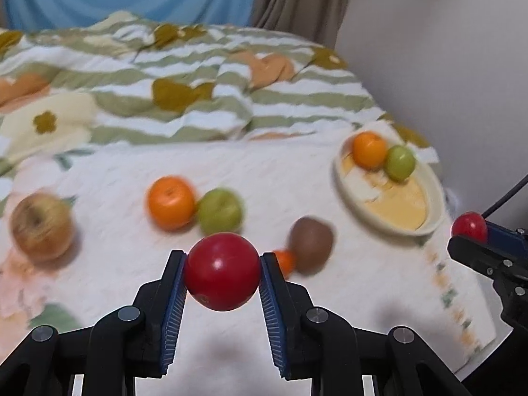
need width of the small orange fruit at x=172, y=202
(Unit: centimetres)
5.2 centimetres
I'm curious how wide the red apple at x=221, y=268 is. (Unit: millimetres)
30 millimetres
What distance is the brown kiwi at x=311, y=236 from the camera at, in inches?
11.6 inches
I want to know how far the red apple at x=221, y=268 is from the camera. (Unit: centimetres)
10.4 centimetres
